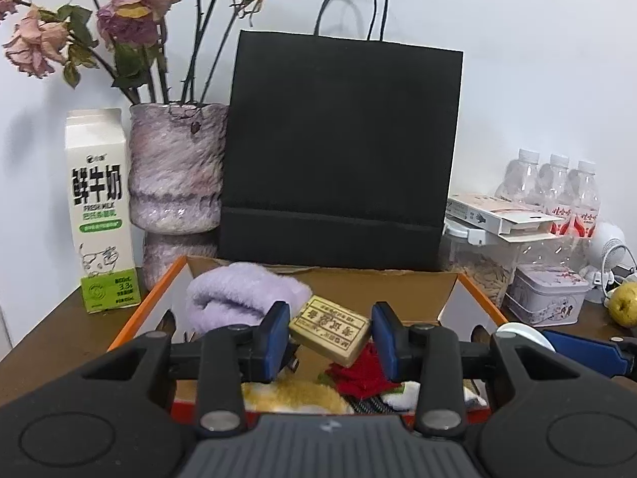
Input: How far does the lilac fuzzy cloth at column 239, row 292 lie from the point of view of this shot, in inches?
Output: approximately 8.7 in
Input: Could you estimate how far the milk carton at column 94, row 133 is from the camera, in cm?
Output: approximately 34.3 cm
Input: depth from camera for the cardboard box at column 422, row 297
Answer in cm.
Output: approximately 42.9 cm
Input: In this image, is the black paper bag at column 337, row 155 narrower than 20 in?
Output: yes
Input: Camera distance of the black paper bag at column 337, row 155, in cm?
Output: approximately 40.0 cm
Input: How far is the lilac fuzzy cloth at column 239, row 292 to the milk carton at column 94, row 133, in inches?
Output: approximately 10.7 in
